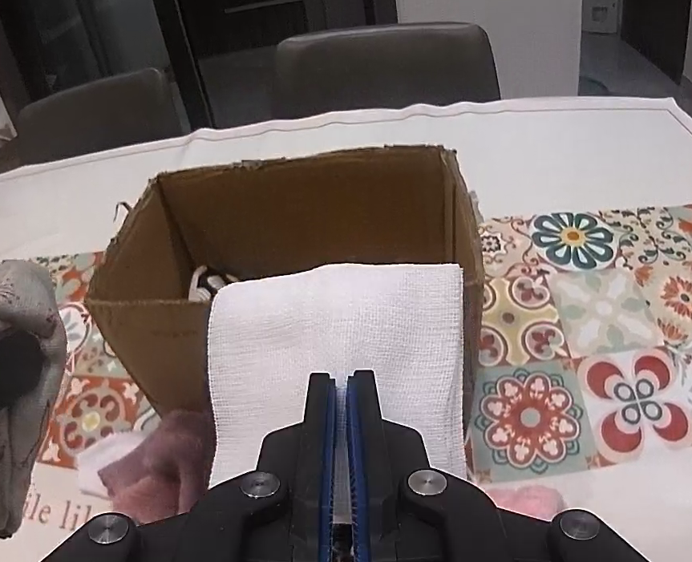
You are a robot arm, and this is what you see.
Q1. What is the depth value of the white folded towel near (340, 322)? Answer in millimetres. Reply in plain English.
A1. By my estimate, the white folded towel near (340, 322) is 141mm from the camera.

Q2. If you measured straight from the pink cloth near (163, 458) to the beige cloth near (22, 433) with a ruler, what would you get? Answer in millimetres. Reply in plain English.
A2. The beige cloth near (22, 433) lies at a distance from the pink cloth near (163, 458) of about 195mm.

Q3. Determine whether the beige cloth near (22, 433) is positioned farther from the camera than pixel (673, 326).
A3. no

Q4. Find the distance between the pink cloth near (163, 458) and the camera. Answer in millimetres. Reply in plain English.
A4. By my estimate, the pink cloth near (163, 458) is 303mm from the camera.

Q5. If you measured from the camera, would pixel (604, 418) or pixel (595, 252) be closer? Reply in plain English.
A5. Of pixel (604, 418) and pixel (595, 252), the shallower in depth is pixel (604, 418).

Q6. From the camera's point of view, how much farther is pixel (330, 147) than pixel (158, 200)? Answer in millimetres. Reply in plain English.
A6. Along the optical axis, pixel (330, 147) is offset behind pixel (158, 200) by 306mm.

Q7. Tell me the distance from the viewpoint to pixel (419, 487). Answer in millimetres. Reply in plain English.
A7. Seen from the camera, pixel (419, 487) lies at a depth of 78mm.

